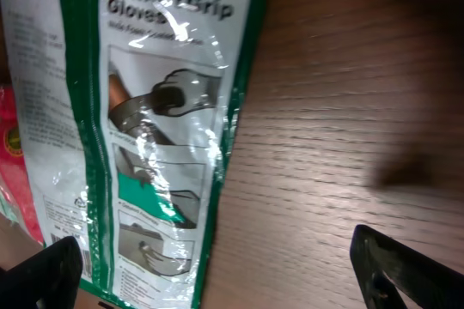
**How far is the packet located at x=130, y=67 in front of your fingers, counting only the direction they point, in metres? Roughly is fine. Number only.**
0.04

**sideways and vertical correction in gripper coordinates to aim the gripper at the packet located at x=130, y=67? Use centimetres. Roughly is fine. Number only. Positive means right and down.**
[-3, -6]

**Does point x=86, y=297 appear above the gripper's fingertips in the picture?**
no

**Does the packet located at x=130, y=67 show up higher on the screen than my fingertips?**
yes

